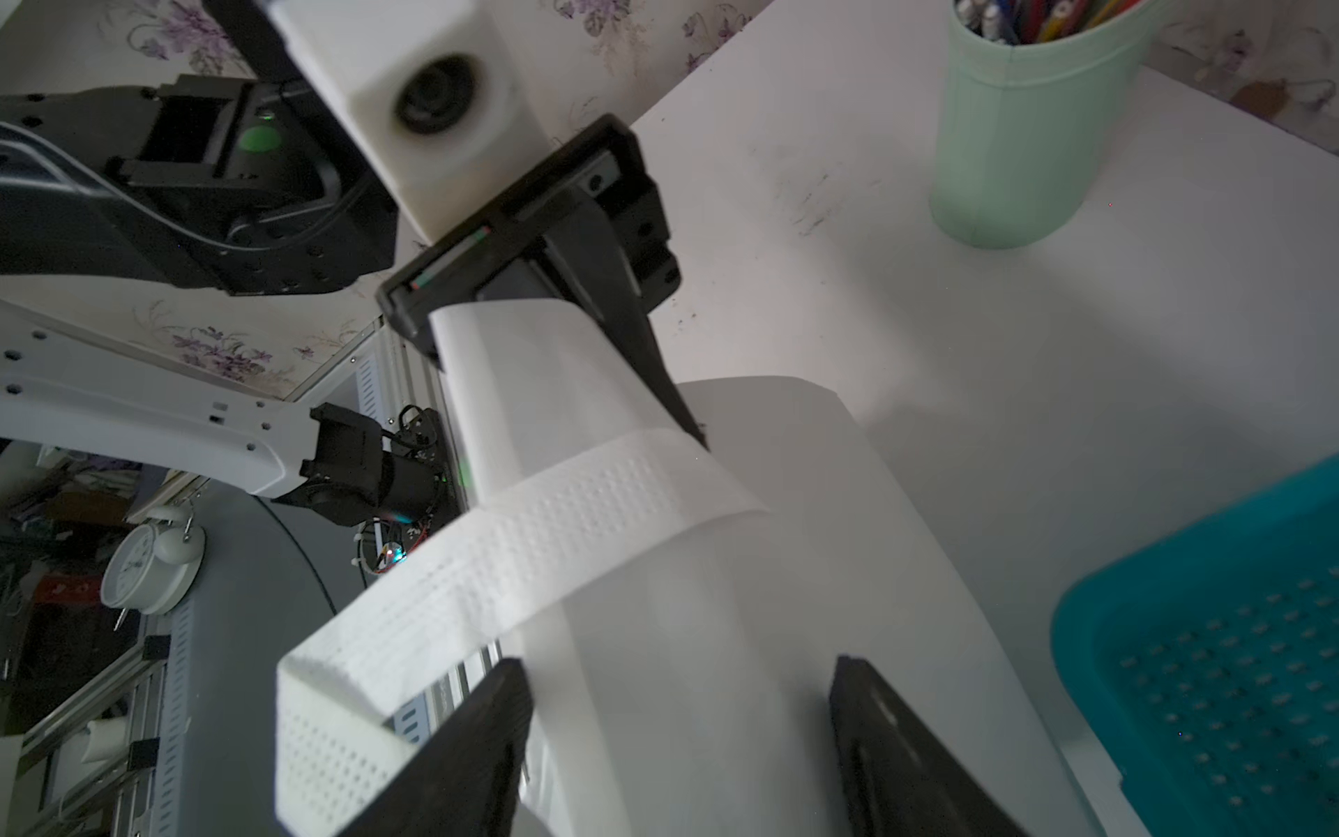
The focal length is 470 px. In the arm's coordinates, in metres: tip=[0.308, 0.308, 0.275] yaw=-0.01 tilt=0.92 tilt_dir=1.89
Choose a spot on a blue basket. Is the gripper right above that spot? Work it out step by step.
Blue basket: pixel (1197, 635)
Spot straight below the gripper: (677, 683)
Gap right in the image ~ 0.196 m
Gap up in the image ~ 0.007 m
Image right, in the arm's axes = (cos(yaw), sin(yaw)) = (cos(-0.01), sin(-0.01)) = (1.000, -0.010)
Image up, in the arm's axes = (-sin(yaw), cos(yaw)) = (0.010, 1.000)
Move = gap right * image right + gap up * image up = 0.196 * (1.000, -0.010) + 0.007 * (0.010, 1.000) = (0.196, 0.005) m
New position = tip + move = (0.308, 0.308) + (0.196, 0.005) = (0.504, 0.313) m
Distance to move = sqrt(0.196**2 + 0.005**2) = 0.196 m
Lined up (within 0.02 m)? 0.196 >= 0.02, so no
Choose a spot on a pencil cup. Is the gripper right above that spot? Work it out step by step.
Pencil cup: pixel (1034, 100)
Spot straight below the gripper: (677, 683)
Gap right in the image ~ 0.153 m
Gap up in the image ~ 0.265 m
Image right, in the arm's axes = (cos(yaw), sin(yaw)) = (cos(-0.01), sin(-0.01)) = (1.000, -0.010)
Image up, in the arm's axes = (-sin(yaw), cos(yaw)) = (0.010, 1.000)
Move = gap right * image right + gap up * image up = 0.153 * (1.000, -0.010) + 0.265 * (0.010, 1.000) = (0.156, 0.263) m
New position = tip + move = (0.308, 0.308) + (0.156, 0.263) = (0.464, 0.571) m
Distance to move = sqrt(0.156**2 + 0.263**2) = 0.306 m
Lined up (within 0.02 m)? 0.306 >= 0.02, so no
